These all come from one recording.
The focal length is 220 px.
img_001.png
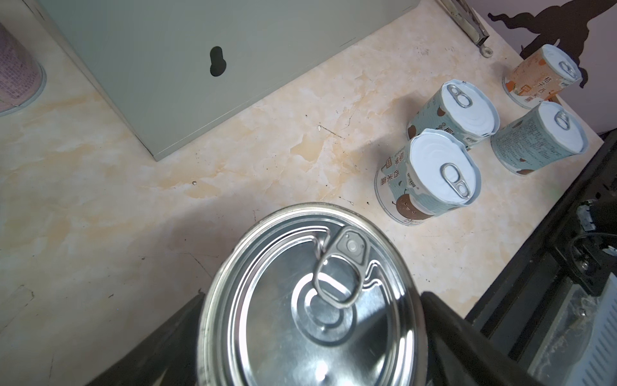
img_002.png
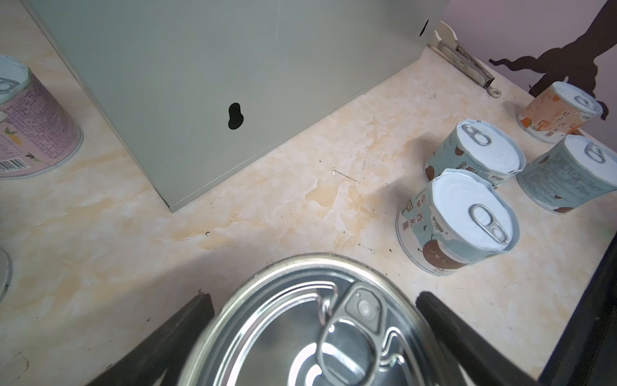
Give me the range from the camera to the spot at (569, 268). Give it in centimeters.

24.1

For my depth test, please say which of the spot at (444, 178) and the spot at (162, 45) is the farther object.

spot at (444, 178)

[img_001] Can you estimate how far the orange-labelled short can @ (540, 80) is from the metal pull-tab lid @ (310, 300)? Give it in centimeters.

50.5

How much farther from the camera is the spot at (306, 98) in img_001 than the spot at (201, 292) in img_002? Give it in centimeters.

10.1

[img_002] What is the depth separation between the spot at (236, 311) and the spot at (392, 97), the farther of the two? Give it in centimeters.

29.2

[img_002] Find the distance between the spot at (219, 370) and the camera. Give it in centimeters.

6.2

